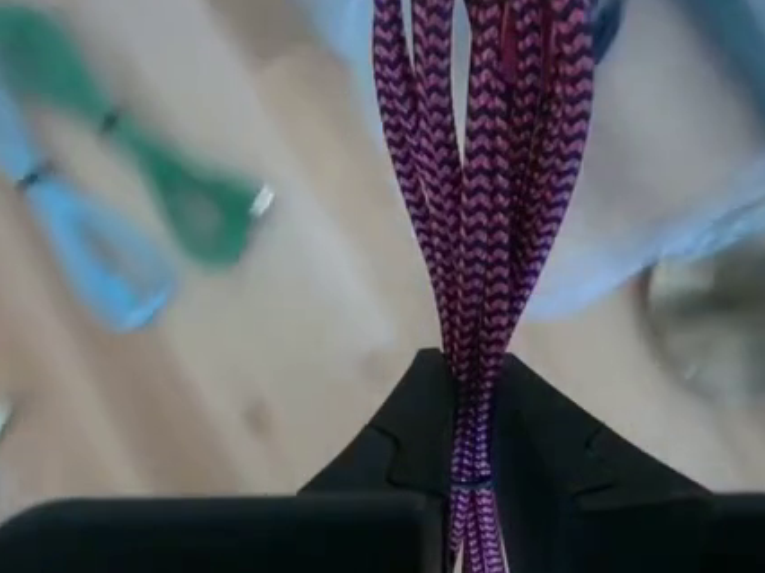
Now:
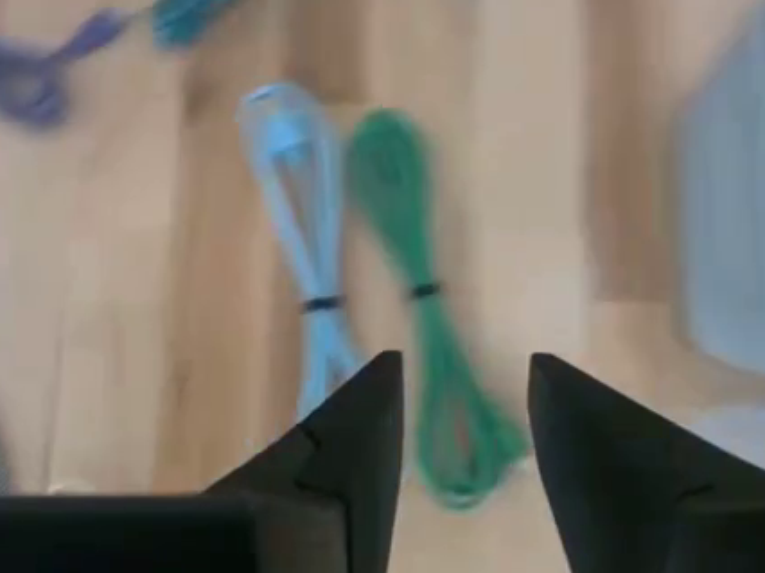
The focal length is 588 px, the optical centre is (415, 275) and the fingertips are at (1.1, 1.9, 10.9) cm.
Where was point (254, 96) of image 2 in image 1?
out of view
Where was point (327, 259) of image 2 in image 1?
[18, 140]
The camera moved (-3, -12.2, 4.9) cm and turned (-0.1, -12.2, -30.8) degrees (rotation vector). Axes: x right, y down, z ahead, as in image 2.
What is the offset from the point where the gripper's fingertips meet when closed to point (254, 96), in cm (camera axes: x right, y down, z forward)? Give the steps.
Match in image 1: out of view, so can't triangulate
Depth ≈ 25.1 cm
Right of the camera = (x − centre x) × depth ÷ focal length = (254 − 415) × 25.1 ÷ 588 = -6.9 cm
Down from the camera = (y − centre y) × depth ÷ focal length = (96 − 275) × 25.1 ÷ 588 = -7.6 cm
Offset = (right, down, depth) − fingertips = (-6.9, -7.6, 25.1) − (1.1, 1.9, 10.9) = (-8.0, -9.5, 14.2) cm
Would closing now pinch that exact spot? no
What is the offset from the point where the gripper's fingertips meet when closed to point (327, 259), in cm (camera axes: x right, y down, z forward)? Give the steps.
Match in image 1: (18, 140)
Lens distortion: small
Corrected for the turn = (18, 140) rotated by (0.1, 12.2, 30.8) degrees = (283, 15)
Disparity in y = 15 − 259 = -244 px
Pixels from centre = 15 − 275 = -260 px
Depth = (focal length × move down − pixels from centre × move ahead) ÷ disparity = (588 × (-12.2) − (-260) × 4.9) ÷ (-244) = (-7173.6 − (-1274)) ÷ (-244) = -5899.6 ÷ (-244) = 24.2 cm
Right of the camera = (x − centre x) × depth ÷ focal length = (327 − 415) × 24.2 ÷ 588 = -3.6 cm
Down from the camera = (y − centre y) × depth ÷ focal length = (259 − 275) × 24.2 ÷ 588 = -0.7 cm
Offset = (right, down, depth) − fingertips = (-3.6, -0.7, 24.2) − (1.1, 1.9, 10.9) = (-4.7, -2.6, 13.3) cm
Would closing now pinch that exact spot? no
